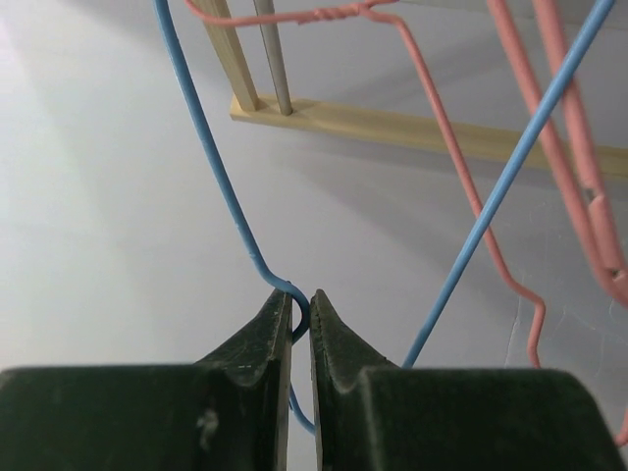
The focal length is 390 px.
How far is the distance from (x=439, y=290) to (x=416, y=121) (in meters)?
0.15

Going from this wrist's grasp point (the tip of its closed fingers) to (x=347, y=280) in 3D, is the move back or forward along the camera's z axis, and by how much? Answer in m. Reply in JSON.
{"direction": "forward", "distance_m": 0.208}

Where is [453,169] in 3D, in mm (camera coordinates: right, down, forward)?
(140, -65, 364)

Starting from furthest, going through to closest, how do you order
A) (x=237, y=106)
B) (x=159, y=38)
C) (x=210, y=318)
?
(x=159, y=38), (x=210, y=318), (x=237, y=106)

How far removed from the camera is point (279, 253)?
1.180 feet

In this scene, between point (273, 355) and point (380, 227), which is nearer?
point (273, 355)

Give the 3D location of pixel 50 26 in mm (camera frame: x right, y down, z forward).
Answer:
(-260, -214, 385)

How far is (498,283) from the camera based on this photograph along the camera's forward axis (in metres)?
0.35

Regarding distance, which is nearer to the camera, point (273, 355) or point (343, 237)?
point (273, 355)

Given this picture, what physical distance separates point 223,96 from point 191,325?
220 millimetres

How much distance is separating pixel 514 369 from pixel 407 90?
14.91 inches

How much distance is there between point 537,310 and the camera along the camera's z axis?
1.148 feet

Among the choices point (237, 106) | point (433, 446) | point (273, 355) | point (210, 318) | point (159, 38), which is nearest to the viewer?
point (433, 446)

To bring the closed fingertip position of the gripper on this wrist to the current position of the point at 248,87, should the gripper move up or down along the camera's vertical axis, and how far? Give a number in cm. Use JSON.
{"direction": "up", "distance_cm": 12.7}

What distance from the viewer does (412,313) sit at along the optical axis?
0.35m

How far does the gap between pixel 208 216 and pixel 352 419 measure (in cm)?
34.4

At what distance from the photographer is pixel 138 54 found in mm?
380

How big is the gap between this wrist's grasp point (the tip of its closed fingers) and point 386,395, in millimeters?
119

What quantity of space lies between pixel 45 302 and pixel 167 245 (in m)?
0.13

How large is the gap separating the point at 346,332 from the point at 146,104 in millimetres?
362

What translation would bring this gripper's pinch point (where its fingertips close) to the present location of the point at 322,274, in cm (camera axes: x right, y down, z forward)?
(1.6, 1.5, 20.8)

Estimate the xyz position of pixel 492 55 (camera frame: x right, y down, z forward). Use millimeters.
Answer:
(183, -180, 375)

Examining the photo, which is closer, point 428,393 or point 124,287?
point 428,393

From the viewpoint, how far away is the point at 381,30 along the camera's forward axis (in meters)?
0.37

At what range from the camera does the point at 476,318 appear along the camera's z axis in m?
0.35

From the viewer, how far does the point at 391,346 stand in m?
0.35

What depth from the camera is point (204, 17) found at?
0.19 meters
